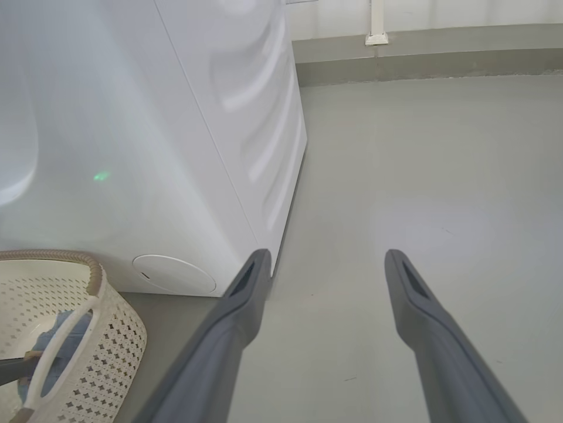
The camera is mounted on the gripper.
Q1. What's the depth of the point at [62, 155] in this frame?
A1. 260 millimeters.

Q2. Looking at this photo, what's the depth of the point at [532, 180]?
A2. 453 millimeters.

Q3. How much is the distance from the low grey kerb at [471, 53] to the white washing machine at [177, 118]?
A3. 862 millimeters.

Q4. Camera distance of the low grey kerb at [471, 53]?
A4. 721 millimeters.

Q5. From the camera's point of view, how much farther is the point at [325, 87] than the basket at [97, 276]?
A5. 569 millimeters.

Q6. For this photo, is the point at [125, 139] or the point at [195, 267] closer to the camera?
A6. The point at [125, 139].

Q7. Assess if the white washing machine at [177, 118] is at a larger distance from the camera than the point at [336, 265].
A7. No.

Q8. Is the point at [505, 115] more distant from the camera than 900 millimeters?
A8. No.

